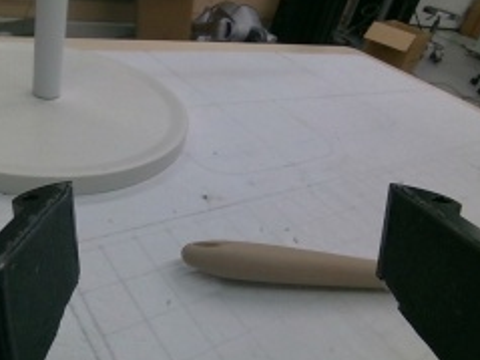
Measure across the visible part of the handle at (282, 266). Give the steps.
True size ≈ 1.7 cm
Edge pixels: (281, 282), (284, 248)
Size in pixels = √((284 - 281)² + (282 - 248)²) = 34 px
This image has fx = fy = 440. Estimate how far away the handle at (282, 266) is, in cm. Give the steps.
Distance = focal length · true size / size in pixels = 440 · 1.7 / 34 = 22.0 cm
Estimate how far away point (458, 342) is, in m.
0.078
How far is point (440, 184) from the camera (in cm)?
36.5
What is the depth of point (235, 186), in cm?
29.2
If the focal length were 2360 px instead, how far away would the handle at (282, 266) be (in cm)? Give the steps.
Distance = focal length · true size / size in pixels = 2360 · 1.7 / 34 = 118.0 cm
